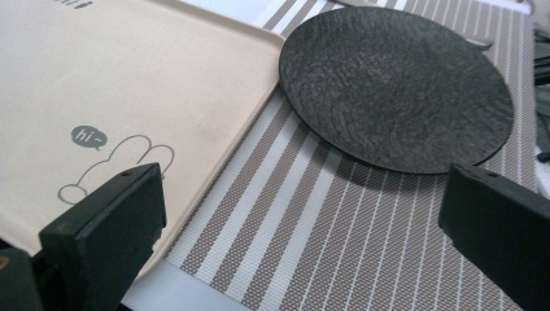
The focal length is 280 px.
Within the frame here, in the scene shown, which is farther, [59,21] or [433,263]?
[59,21]

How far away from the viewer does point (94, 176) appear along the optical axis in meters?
0.211

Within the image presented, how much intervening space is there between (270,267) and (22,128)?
0.752 ft

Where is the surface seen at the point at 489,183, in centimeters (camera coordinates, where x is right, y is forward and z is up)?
(5.9, 7.6, -0.8)

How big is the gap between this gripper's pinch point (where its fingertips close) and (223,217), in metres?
0.109

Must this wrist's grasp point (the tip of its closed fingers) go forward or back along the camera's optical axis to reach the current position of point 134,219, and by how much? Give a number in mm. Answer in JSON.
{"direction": "back", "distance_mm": 39}

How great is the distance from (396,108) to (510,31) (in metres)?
0.228

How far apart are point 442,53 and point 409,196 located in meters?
0.165

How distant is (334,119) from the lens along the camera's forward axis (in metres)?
0.237

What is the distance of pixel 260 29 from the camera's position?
298mm

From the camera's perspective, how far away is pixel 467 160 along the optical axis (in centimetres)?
21.9

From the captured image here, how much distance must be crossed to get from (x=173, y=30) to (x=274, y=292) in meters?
0.279

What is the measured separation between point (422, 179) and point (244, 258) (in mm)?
155

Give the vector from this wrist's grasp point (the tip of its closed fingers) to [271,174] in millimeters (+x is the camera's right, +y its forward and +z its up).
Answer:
(-11, 112, -9)

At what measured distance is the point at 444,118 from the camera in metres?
0.247

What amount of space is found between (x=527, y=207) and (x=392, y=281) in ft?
0.468

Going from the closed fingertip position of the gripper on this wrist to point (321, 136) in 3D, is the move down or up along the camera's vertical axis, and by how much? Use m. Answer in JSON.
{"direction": "up", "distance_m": 0.021}

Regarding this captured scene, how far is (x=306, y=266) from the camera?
0.189 m

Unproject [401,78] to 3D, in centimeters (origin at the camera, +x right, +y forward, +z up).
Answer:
(12.4, 27.4, 7.5)

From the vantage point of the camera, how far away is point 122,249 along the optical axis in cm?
6.9

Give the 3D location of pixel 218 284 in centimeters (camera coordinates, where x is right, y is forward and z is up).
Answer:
(-3.6, 18.0, -8.3)

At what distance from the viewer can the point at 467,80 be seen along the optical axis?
0.880 feet

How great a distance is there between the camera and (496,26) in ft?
1.139

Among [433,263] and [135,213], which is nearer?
[135,213]

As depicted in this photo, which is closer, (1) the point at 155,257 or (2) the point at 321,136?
(1) the point at 155,257

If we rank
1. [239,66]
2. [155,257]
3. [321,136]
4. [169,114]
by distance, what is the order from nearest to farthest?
[155,257] → [321,136] → [169,114] → [239,66]

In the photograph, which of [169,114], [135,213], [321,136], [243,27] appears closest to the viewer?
[135,213]
